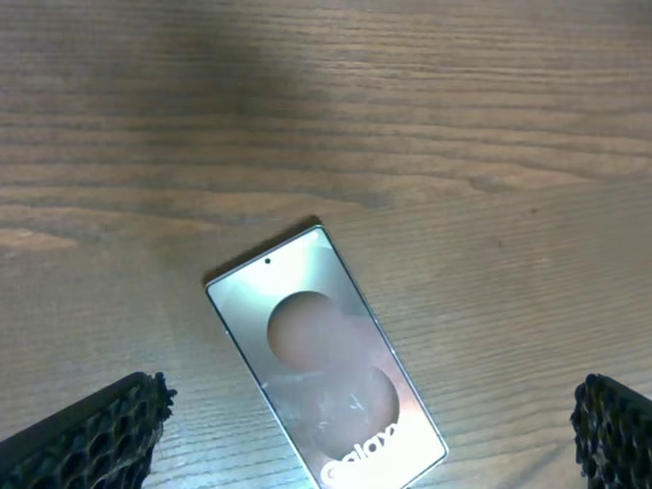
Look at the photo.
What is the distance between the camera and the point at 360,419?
Roughly 0.264 m from the viewpoint.
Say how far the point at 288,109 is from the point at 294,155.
Roughly 0.030 m.
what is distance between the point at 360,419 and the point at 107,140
It's about 0.216 m.
